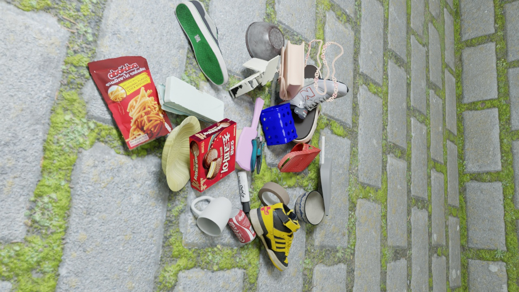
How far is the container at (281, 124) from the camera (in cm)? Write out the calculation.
Edges: (273, 106), (282, 144)
Actual span across the view ≈ 12.5 cm
Span in the image = √((282 - 273)² + (144 - 106)²) = 39 px
Focal length ≈ 370 px
Depth = focal length × actual span / span in the image = 370 × 12.5 / 39 = 118.6 cm
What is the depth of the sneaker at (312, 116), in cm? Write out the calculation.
Edges: (315, 66), (296, 143)
Actual span across the view ≈ 27.7 cm
Span in the image = √((315 - 296)² + (143 - 66)²) = 79 px
Depth = focal length × actual span / span in the image = 370 × 27.7 / 79 = 129.7 cm
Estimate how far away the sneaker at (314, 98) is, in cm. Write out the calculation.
Edges: (294, 111), (344, 83)
Actual span across the view ≈ 18.5 cm
Span in the image = √((344 - 294)² + (111 - 83)²) = 57 px
Depth = focal length × actual span / span in the image = 370 × 18.5 / 57 = 120.1 cm
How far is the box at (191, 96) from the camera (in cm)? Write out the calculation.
Edges: (159, 91), (224, 109)
Actual span across the view ≈ 16.8 cm
Span in the image = √((224 - 159)² + (109 - 91)²) = 67 px
Depth = focal length × actual span / span in the image = 370 × 16.8 / 67 = 92.8 cm
